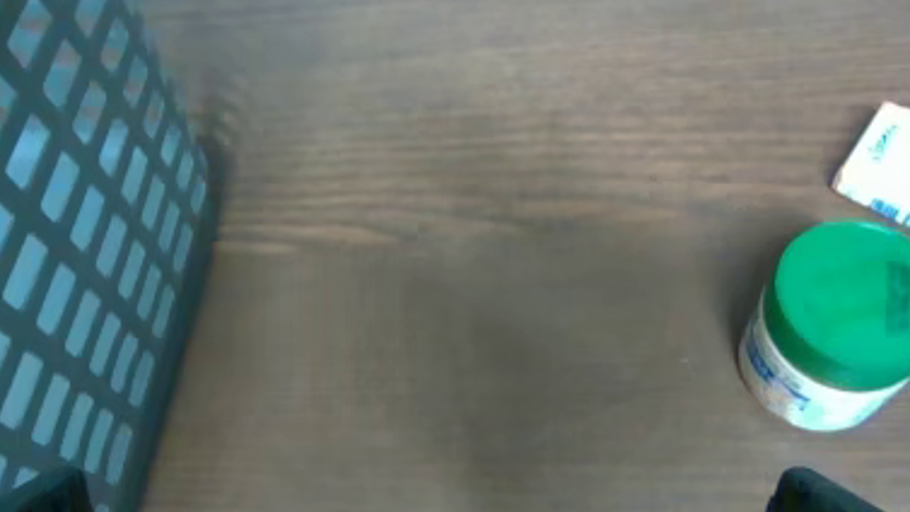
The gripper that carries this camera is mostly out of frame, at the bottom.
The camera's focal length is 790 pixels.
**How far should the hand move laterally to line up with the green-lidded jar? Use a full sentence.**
The side offset from the fingertips to the green-lidded jar works out to 165mm right.

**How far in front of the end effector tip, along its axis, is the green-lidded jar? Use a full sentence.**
Looking down the gripper's axis, the fingertips are behind the green-lidded jar by 186mm.

